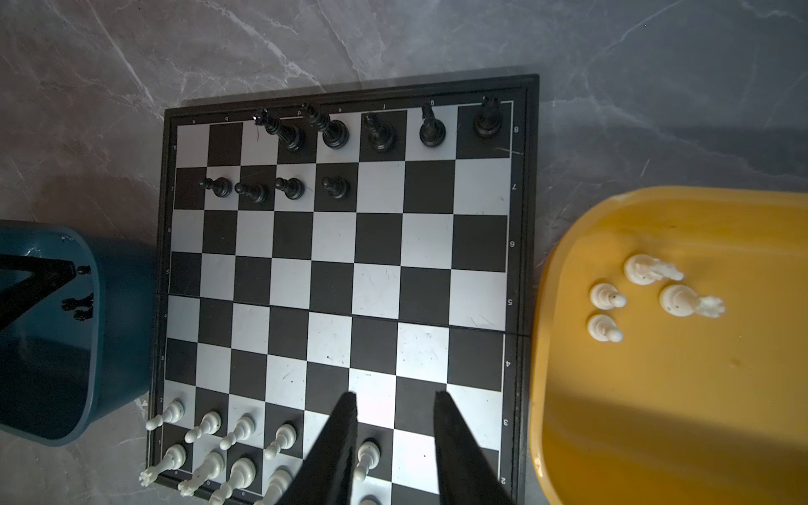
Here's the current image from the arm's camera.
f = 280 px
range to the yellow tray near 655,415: 17.7 cm
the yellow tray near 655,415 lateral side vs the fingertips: Right
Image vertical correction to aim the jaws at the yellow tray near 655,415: Down
